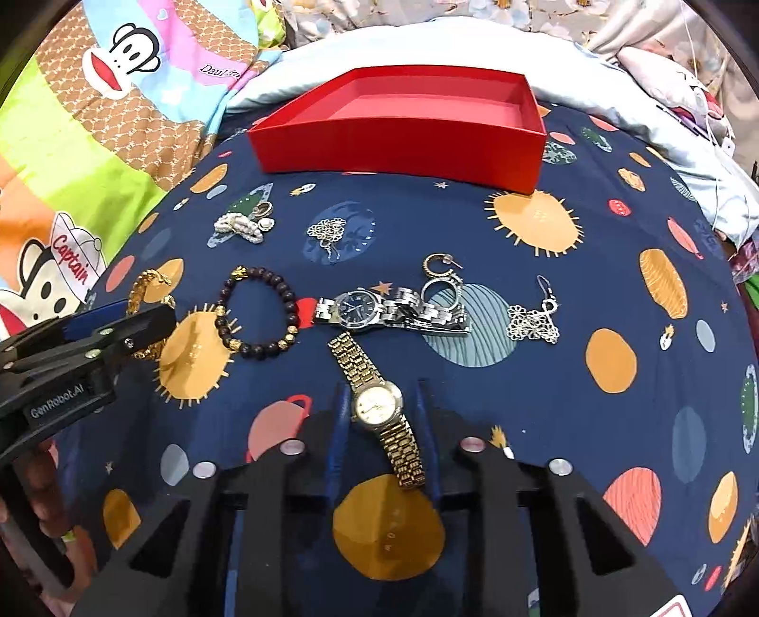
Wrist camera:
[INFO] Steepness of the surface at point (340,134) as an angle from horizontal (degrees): 90
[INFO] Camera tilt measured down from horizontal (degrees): 57
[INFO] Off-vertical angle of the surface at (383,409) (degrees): 81
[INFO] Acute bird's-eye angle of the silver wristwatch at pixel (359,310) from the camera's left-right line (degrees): 7
